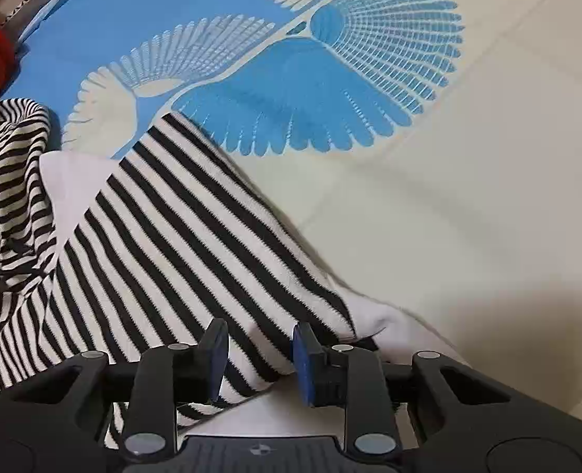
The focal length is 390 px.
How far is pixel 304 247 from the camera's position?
0.735 feet

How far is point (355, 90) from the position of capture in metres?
0.261

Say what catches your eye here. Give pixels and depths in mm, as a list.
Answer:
- bed cover [499,201]: 195 mm

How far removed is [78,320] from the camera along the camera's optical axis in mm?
238

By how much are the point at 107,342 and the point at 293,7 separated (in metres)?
0.327

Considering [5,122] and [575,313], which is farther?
[5,122]

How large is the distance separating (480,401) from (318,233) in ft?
0.521

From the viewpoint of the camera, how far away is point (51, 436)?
5.0 cm

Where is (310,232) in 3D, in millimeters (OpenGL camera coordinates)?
(11, 2, -227)

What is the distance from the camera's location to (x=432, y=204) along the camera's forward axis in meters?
0.209

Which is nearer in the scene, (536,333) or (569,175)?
(536,333)

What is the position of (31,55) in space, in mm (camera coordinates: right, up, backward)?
(-484, 347, -560)

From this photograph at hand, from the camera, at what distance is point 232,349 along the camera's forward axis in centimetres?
18.7

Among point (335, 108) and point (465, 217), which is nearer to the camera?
point (465, 217)

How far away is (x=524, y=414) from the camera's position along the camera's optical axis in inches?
2.33

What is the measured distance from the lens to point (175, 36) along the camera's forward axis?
374 mm

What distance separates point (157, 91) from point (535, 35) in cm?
33.6

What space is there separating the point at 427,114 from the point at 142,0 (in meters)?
0.460
